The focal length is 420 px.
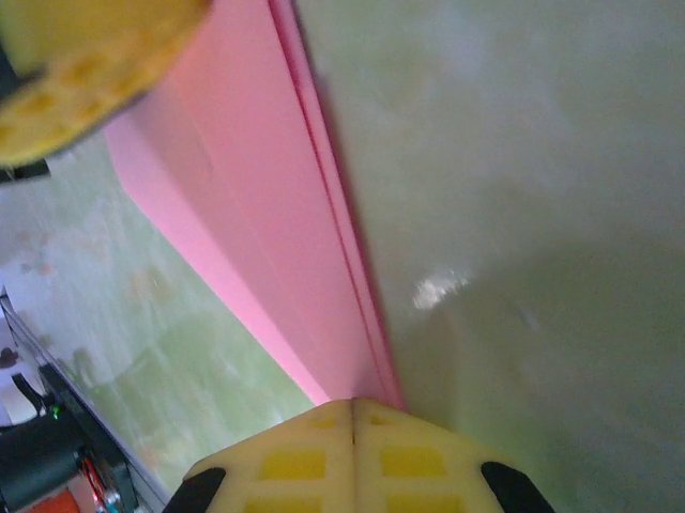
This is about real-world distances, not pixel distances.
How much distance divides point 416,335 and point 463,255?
0.02 meters

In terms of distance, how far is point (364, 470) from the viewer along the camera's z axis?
63mm

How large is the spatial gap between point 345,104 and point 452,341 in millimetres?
45

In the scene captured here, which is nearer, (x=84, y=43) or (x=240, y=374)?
(x=84, y=43)

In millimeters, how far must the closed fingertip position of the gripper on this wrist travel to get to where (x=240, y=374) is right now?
51

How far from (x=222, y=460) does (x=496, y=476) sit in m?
0.04

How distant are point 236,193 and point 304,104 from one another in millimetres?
34

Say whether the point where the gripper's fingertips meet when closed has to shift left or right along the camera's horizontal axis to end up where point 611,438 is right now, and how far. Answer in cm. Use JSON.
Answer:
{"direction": "right", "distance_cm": 3.5}

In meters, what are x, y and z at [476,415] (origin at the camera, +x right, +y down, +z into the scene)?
(0.023, 0.028, 0.072)

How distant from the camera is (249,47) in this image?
0.08m

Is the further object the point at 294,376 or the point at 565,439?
the point at 294,376

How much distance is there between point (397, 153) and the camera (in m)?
0.07

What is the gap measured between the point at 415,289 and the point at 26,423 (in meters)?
0.41

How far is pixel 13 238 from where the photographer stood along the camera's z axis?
0.35m

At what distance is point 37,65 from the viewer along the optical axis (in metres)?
0.07

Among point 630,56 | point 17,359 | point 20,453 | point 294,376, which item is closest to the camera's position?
point 630,56

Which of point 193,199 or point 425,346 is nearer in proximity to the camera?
point 425,346

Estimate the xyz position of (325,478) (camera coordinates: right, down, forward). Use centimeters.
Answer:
(-0.3, 3.3, 6.1)

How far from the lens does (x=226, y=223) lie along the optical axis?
4.34 inches

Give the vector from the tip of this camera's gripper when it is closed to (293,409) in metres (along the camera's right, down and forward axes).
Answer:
(-0.016, 0.006, 0.021)

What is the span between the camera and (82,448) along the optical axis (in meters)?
0.34

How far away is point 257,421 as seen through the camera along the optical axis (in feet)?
0.43

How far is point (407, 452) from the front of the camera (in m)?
0.07

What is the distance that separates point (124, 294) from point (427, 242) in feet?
0.54

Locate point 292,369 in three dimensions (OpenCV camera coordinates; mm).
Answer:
(-14, 29, 108)

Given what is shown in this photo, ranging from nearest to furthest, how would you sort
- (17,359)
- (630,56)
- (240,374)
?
(630,56) → (240,374) → (17,359)

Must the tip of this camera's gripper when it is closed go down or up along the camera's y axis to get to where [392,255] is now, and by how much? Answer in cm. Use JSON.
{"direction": "up", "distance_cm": 3.7}
